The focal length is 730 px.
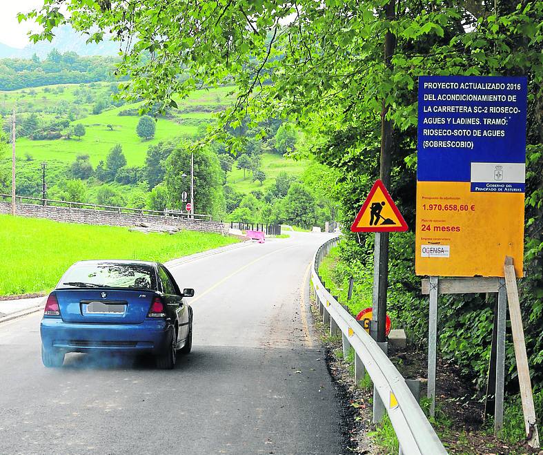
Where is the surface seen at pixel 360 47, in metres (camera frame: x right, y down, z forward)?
(1.42, -2.87, 11.62)

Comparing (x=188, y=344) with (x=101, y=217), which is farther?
(x=101, y=217)

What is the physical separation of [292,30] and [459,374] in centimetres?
562

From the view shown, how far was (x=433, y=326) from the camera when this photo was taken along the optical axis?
6.45 m

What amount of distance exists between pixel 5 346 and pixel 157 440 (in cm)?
634

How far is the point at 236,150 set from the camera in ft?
42.5

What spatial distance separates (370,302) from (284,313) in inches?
99.4

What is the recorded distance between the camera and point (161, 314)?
9438 millimetres

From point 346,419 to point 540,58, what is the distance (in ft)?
13.6

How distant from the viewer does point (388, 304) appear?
14.9 m

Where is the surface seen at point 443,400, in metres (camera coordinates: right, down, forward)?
(1.92, 1.92, 8.10)

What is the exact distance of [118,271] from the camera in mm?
9984

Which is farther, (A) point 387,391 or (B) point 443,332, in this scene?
(B) point 443,332

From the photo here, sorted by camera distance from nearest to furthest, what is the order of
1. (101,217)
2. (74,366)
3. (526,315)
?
(526,315), (74,366), (101,217)

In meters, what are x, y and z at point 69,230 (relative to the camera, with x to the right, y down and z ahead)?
(-15.43, 0.21, 55.44)

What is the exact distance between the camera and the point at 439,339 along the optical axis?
10.6m

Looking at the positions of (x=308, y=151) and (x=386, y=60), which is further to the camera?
(x=308, y=151)

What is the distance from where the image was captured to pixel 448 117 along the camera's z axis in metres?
6.49

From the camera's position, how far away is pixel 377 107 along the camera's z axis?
10633 millimetres

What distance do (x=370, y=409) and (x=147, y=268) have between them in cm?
408

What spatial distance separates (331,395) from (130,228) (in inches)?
2255

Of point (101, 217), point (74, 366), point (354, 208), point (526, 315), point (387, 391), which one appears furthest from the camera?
point (101, 217)

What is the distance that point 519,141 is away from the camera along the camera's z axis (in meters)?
6.45
